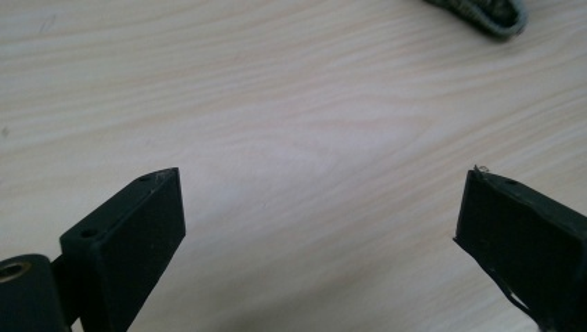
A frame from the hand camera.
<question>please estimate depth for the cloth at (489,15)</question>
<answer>approx. 19.3 centimeters</answer>
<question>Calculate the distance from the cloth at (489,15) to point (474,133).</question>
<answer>approx. 9.0 centimeters</answer>
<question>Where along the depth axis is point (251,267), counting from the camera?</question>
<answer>approx. 12.4 centimeters</answer>
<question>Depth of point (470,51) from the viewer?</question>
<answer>approx. 19.4 centimeters</answer>
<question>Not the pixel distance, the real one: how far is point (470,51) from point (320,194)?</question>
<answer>approx. 14.5 centimeters</answer>
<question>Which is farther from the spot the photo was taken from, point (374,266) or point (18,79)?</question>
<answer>point (18,79)</answer>
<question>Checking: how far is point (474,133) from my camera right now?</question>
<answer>approx. 16.3 centimeters</answer>
